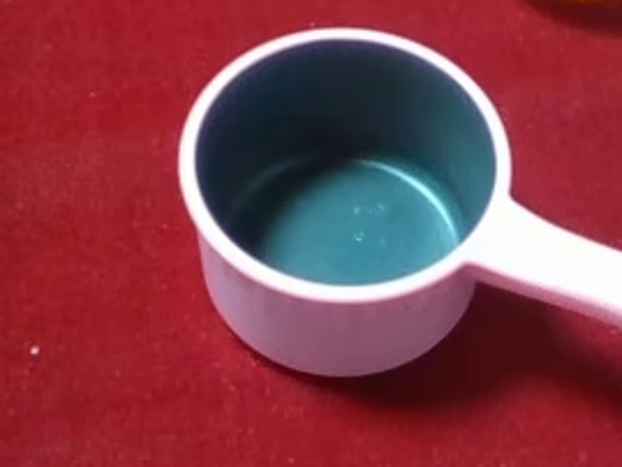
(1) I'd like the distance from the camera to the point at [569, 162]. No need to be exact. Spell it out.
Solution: forty-four centimetres
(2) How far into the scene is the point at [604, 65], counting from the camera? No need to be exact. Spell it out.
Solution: forty-seven centimetres
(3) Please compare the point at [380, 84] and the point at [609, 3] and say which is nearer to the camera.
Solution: the point at [380, 84]
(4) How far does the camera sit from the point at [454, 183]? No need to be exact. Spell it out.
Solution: forty-two centimetres
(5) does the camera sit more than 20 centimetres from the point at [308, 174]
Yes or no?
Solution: yes
